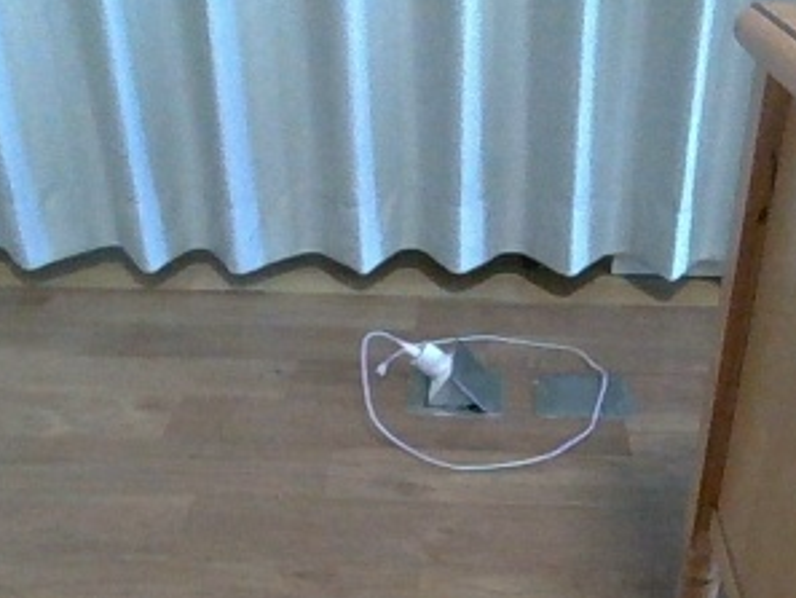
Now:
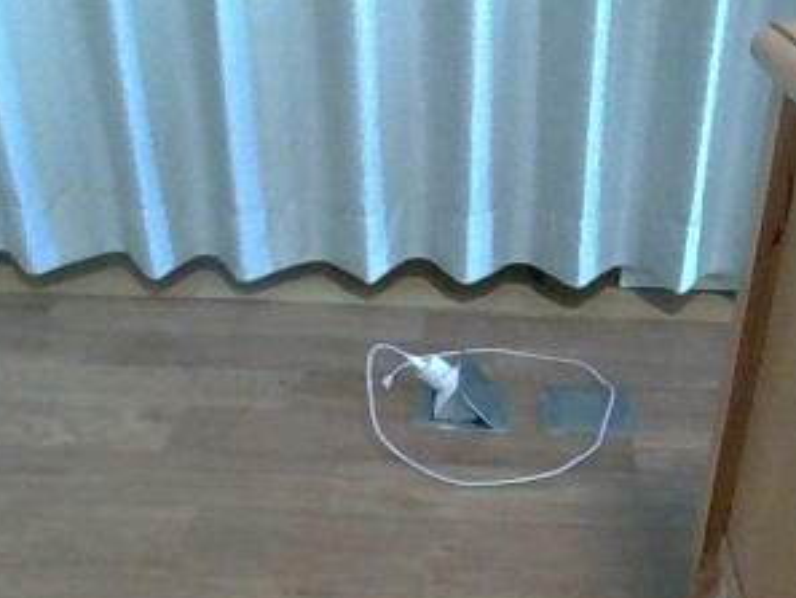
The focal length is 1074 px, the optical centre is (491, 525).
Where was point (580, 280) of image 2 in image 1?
[572, 268]
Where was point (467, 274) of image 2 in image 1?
[460, 264]
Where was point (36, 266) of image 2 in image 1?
[30, 261]
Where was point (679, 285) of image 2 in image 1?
[670, 272]
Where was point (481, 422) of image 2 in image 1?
[475, 407]
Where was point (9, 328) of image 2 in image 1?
[5, 321]
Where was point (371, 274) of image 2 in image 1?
[364, 266]
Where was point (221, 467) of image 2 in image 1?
[218, 455]
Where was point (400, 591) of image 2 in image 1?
[397, 573]
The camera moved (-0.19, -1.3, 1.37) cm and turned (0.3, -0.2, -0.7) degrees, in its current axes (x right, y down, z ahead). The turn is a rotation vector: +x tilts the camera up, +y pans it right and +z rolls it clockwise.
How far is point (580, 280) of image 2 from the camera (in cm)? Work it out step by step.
Match in image 1: (572, 268)
Lens distortion: small
Corrected for the turn = (572, 268) rotated by (-0.3, 0.2, 0.7) degrees = (579, 275)
Shift in y = 275 - 280 = -5 px, too small to triangulate
Depth ~ 159.8 cm
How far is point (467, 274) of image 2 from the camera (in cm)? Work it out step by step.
Match in image 1: (460, 264)
Lens distortion: small
Corrected for the turn = (460, 264) rotated by (-0.3, 0.2, 0.7) degrees = (467, 270)
Shift in y = 270 - 274 = -4 px, too small to triangulate
Depth ~ 159.1 cm
